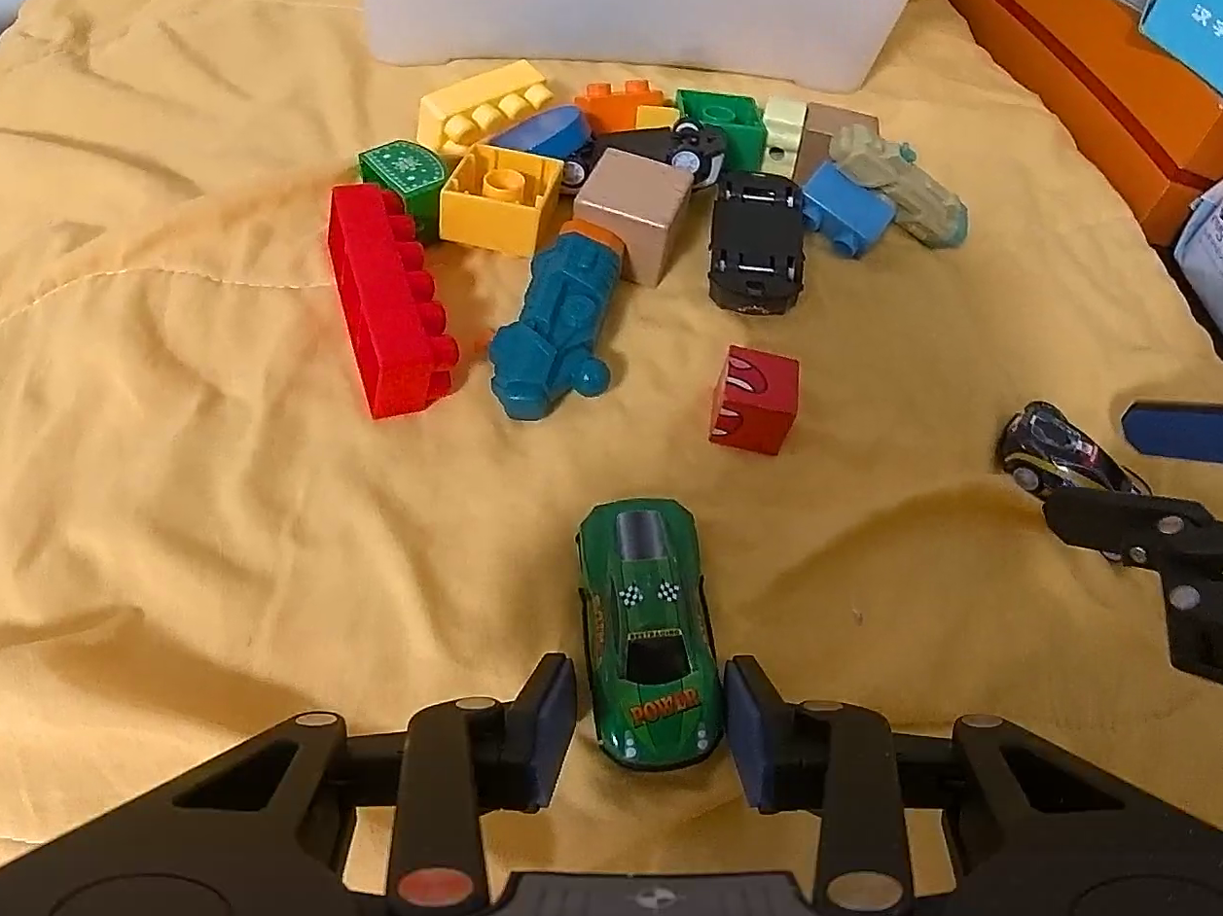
Pick the brown cube at 635,197 as your reference: is the yellow cloth at 149,531 to the left or to the right in the frame? Left
With the yellow cloth at 149,531 as the goal, is the required motion of the green car to the left or to the right in the image? Left
Is the green car more than 10mm in width? Yep
In screen terms, is the brown cube at 635,197 up or down from the yellow cloth at 149,531? Up
